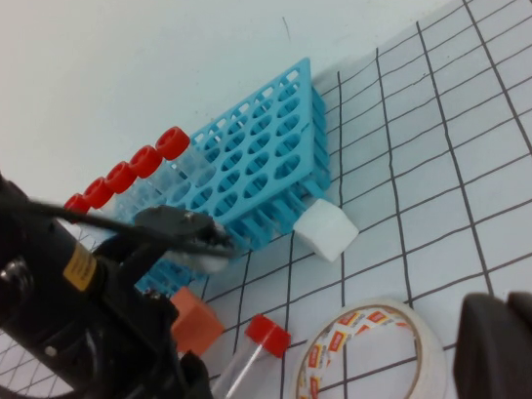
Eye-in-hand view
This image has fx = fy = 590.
What are the camera-frame x, y, z coordinates of the test tube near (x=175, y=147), in cm? The axes are x right, y down, z forward.
(-6.9, -2.1, 47.4)
Along the camera axes (x right, y down, z forward), how far is the tape roll from the camera in each direction? Give signed values in cm.
(6.2, 7.7, 32.6)
